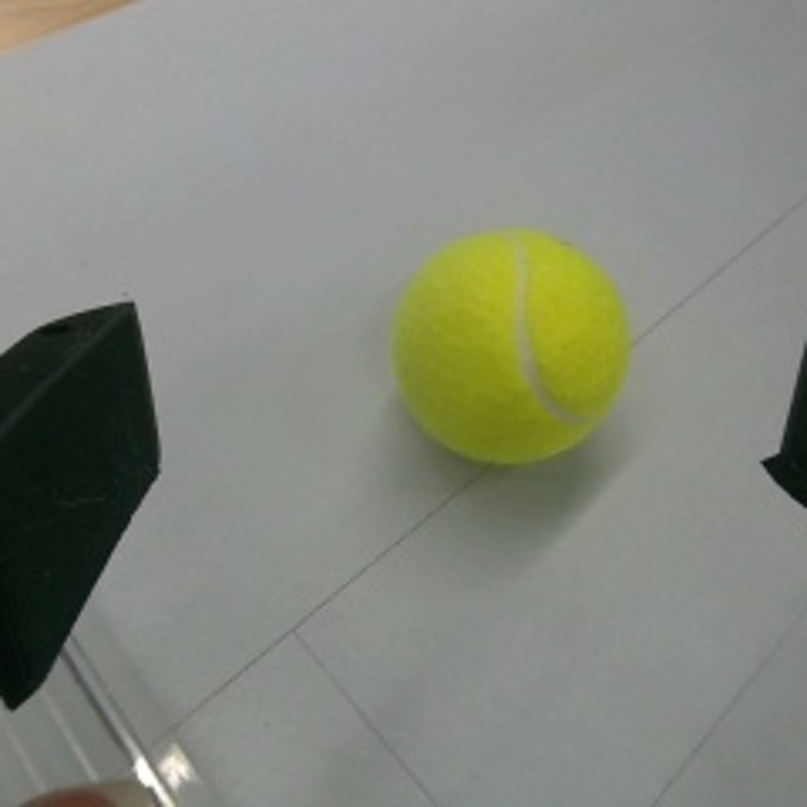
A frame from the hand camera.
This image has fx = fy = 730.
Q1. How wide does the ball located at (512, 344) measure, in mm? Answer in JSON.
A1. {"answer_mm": 63}

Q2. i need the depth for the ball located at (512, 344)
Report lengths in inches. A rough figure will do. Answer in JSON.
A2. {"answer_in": 7}

